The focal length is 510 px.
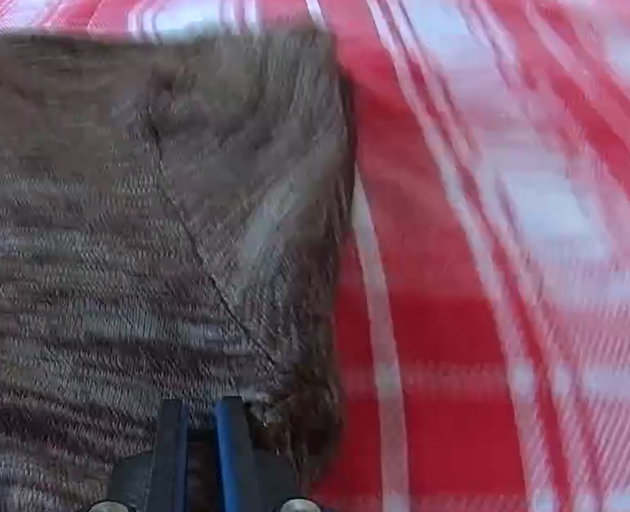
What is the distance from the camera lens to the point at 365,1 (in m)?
0.320

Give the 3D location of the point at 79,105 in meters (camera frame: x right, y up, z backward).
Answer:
(-0.095, 0.064, -0.186)

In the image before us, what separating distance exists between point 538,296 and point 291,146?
98 millimetres

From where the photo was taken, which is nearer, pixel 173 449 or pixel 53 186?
pixel 173 449

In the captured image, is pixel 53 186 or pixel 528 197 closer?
pixel 53 186

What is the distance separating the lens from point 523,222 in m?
0.184

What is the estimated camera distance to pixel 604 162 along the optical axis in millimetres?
213

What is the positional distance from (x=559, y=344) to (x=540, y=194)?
74 mm

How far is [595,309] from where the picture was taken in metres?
0.155

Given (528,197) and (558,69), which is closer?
(528,197)

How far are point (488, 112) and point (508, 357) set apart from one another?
0.451 ft

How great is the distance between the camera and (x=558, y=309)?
0.155m

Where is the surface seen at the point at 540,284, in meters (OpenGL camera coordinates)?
(0.079, -0.009, -0.162)

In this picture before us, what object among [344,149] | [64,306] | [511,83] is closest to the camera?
[64,306]

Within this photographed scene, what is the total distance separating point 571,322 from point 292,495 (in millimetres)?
116

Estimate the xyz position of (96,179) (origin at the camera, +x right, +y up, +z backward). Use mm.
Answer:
(-72, 27, -157)

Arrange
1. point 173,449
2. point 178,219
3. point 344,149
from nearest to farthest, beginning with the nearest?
point 173,449 → point 178,219 → point 344,149

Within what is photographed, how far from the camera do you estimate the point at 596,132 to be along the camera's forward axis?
0.751 feet

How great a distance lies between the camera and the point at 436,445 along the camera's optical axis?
12.5 centimetres

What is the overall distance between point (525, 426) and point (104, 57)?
0.229 meters

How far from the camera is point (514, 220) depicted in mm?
184

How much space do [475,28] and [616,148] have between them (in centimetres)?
12.8

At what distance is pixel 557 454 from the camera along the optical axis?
0.398ft
